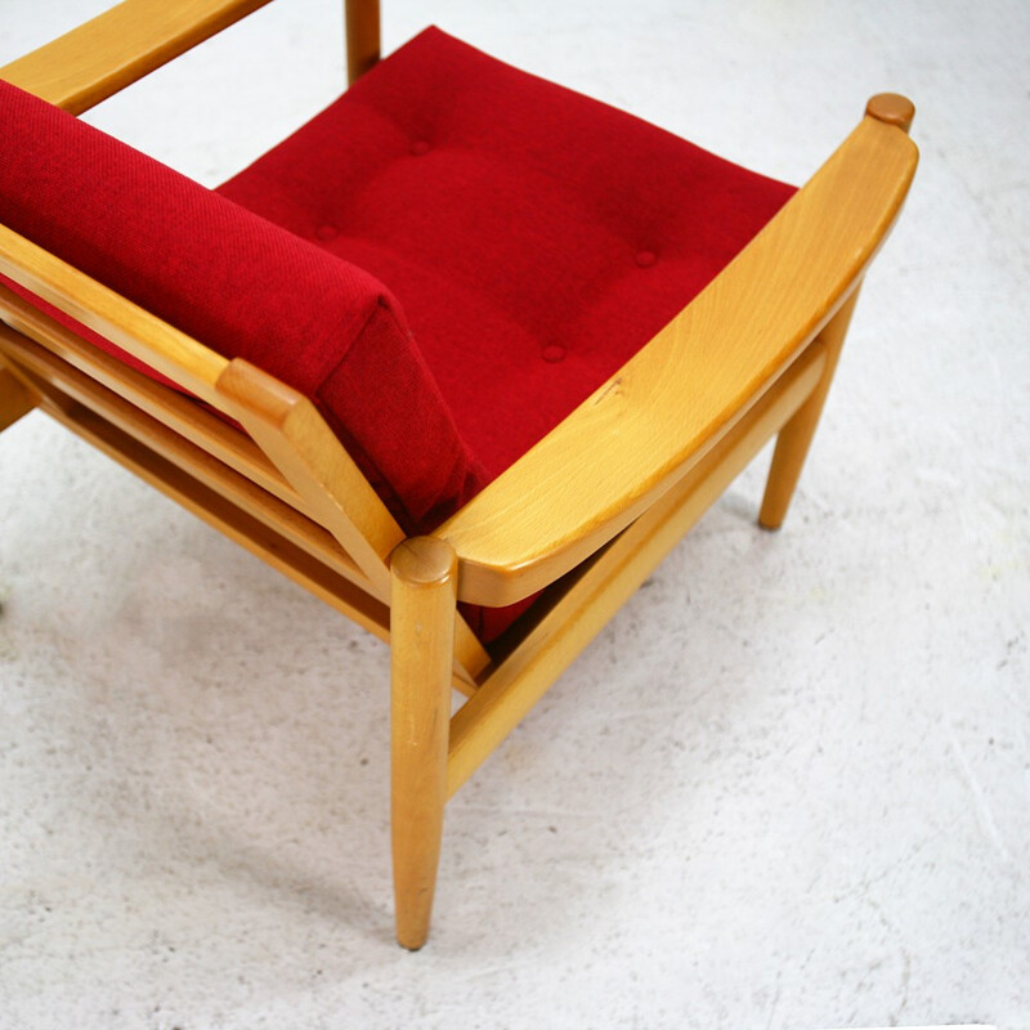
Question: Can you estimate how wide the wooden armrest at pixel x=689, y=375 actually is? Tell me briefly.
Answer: I'd estimate 0.1 m.

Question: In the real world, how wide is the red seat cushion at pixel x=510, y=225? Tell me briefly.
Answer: Just about 0.5 m.

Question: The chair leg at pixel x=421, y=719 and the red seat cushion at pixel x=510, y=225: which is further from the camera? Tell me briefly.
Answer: The red seat cushion is the more distant one.

